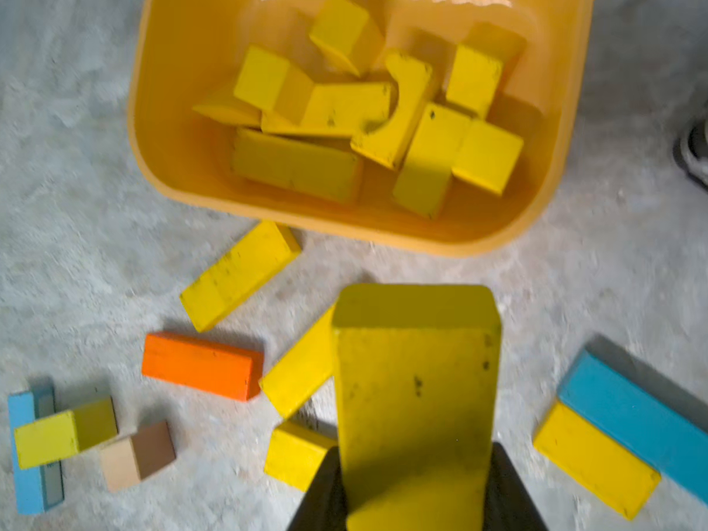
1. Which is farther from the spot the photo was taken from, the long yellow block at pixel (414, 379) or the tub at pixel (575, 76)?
tub
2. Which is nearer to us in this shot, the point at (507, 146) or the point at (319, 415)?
point at (507, 146)
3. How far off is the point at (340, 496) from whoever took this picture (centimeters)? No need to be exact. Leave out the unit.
8
